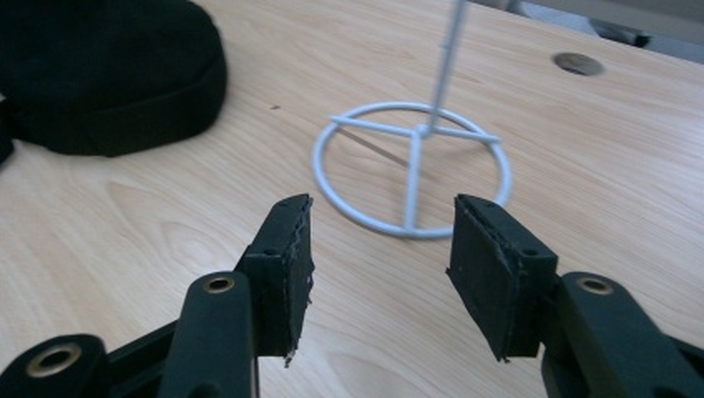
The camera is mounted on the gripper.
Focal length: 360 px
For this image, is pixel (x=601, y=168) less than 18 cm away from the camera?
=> no
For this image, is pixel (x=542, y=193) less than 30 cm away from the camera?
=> yes
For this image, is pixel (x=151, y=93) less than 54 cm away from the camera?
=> yes
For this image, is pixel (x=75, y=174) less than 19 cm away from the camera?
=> no
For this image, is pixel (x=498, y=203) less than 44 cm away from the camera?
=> yes
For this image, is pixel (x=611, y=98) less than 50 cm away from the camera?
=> yes
